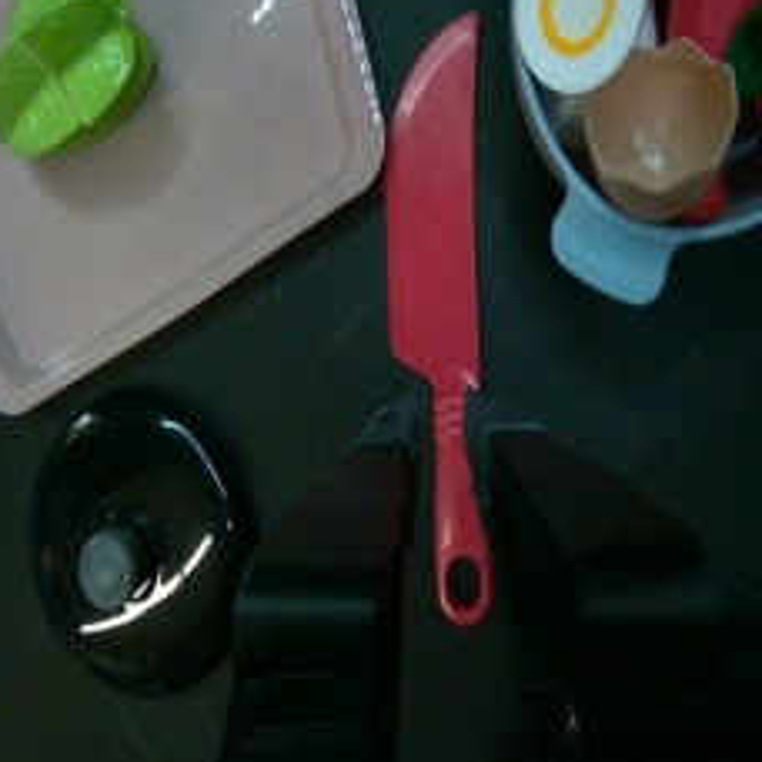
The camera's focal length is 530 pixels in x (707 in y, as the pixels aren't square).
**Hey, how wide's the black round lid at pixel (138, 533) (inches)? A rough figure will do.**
Roughly 4 in.

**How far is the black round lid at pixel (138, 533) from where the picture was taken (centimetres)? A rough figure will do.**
Roughly 24 cm.

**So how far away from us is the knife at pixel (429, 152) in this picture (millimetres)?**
Roughly 238 mm.

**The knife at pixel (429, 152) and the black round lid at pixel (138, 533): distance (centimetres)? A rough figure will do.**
Roughly 18 cm.

